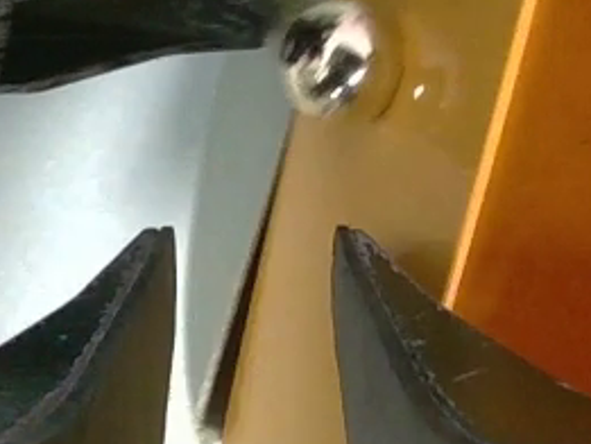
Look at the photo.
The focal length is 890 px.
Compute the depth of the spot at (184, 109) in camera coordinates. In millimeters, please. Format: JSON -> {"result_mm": 293}
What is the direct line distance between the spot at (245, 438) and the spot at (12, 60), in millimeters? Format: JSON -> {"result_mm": 98}
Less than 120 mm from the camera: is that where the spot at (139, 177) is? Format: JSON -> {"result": false}
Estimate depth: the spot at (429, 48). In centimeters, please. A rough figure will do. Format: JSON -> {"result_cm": 15}
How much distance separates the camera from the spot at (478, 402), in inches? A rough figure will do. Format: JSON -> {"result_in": 3}
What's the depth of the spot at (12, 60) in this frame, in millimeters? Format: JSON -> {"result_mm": 169}
